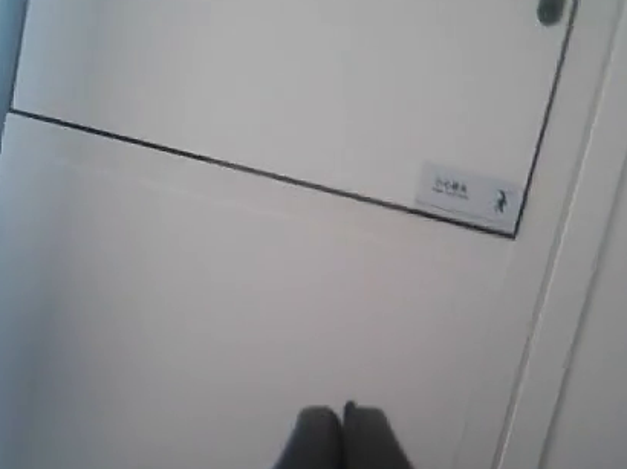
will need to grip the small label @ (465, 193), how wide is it It measures about 7.4 centimeters.
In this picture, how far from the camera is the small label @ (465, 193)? Estimated at 114.3 centimeters.
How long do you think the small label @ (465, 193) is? I make the small label @ (465, 193) about 15.6 centimeters.
